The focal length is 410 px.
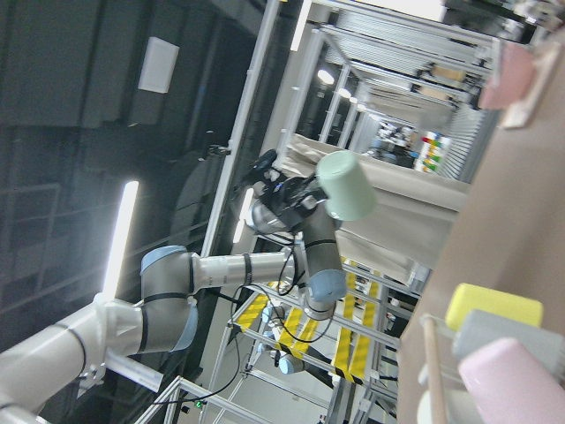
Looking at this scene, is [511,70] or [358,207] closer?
[358,207]

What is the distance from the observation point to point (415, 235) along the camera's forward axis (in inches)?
82.29

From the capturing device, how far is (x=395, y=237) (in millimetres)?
2140

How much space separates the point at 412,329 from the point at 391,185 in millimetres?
762

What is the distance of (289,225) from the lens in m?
0.768

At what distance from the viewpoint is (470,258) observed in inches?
43.79

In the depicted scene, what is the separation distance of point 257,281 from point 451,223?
121.8 cm

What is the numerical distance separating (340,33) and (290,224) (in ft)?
5.287

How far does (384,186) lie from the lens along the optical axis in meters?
2.036

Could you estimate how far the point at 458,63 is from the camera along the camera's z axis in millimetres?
1963

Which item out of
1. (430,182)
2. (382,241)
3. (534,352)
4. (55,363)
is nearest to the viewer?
(534,352)

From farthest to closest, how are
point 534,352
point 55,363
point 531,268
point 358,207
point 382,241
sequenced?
point 382,241
point 55,363
point 531,268
point 358,207
point 534,352

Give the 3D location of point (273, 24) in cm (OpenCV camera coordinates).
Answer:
(-3.8, -69.0, 151.2)

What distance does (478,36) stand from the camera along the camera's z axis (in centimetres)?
140.4

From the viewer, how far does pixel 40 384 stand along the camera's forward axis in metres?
0.739

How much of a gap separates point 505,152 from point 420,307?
25.77 inches

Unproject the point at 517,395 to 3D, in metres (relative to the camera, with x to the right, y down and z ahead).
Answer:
(0.184, 0.145, 0.319)

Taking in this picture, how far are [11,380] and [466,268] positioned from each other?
106.5 centimetres

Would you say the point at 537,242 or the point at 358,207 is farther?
the point at 537,242

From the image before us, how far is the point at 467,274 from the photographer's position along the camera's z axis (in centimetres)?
108.6

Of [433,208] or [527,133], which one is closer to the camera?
[527,133]

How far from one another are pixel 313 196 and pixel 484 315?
0.323m

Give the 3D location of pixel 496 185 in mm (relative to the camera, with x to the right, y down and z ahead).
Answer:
(592, -69, 1135)
